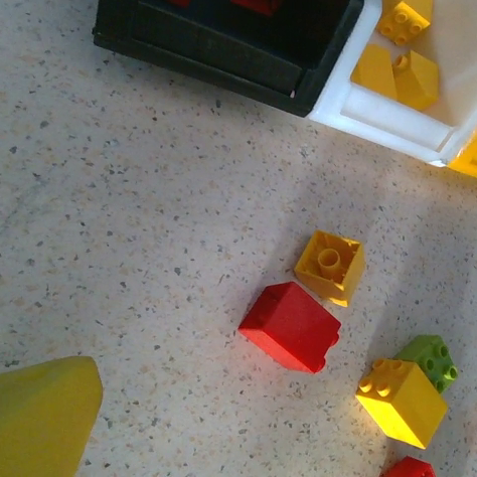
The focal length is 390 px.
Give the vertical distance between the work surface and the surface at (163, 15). 43 millimeters
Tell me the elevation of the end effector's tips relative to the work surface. 124 millimeters
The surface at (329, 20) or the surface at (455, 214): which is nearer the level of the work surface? the surface at (455, 214)
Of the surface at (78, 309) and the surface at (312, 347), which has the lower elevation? the surface at (78, 309)
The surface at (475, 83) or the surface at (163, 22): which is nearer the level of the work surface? the surface at (163, 22)
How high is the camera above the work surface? 210 millimeters
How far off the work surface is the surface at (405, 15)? 30 millimeters
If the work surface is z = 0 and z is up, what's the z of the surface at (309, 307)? 32 millimeters
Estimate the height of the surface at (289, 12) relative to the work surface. 16 millimeters
